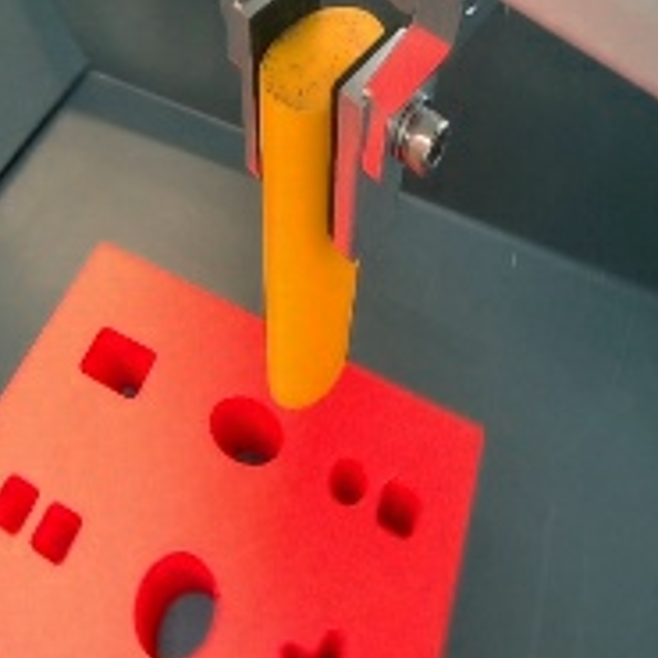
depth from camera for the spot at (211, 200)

Estimated at 15.9 in.

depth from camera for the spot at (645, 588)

Estimated at 12.2 in.

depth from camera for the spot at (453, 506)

Estimated at 10.5 in.

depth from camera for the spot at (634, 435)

Estimated at 13.7 in.

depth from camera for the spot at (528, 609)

Estimated at 11.8 in.

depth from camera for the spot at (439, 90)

Estimated at 14.7 in.

